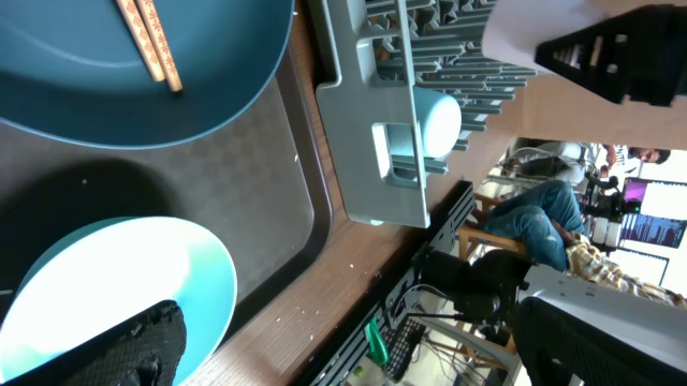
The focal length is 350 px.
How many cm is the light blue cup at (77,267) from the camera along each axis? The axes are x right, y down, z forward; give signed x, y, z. (-15.8, 4.4, 20.3)
